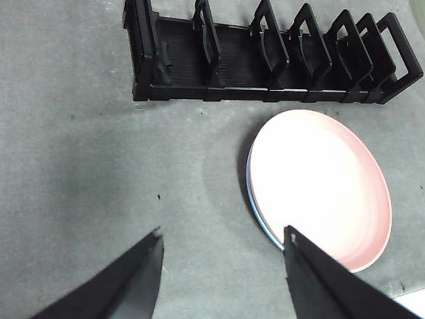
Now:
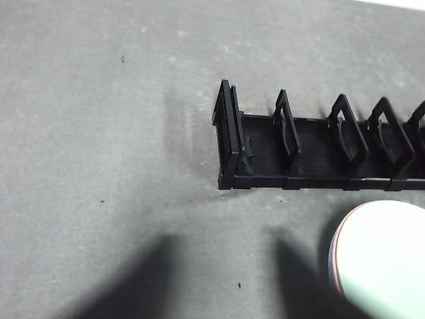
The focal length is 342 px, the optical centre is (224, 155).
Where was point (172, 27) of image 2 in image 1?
out of view
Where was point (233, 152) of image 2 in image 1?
[146, 56]
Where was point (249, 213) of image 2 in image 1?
[168, 125]
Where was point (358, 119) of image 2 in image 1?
[280, 29]
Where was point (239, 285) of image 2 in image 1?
[158, 196]
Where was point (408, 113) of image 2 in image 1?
[328, 24]
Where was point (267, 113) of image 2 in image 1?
[186, 16]
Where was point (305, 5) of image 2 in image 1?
out of view
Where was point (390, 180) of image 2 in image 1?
[307, 91]
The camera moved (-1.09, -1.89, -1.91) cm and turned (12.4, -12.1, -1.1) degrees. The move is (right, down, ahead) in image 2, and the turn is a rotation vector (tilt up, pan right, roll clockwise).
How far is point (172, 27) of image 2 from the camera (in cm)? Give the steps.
Same point in image 1: out of view, so can't triangulate
Estimated depth ~ 60.8 cm
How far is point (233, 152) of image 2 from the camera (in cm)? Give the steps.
Same point in image 1: (146, 56)
Lens distortion: small
With the camera's turn undone = (146, 56) rotated by (-12.4, 12.1, 1.1) degrees = (222, 134)
Disparity in y = 134 - 152 = -18 px
Pixels from centre = 134 - 155 = -21 px
Depth = (focal length * move down - pixels from centre * move ahead) / disparity = (342 * (-1.89) - (-21) * (-1.91)) / (-18) = (-646.38 - 40.11) / (-18) = -686.49 / (-18) = 38.1 cm
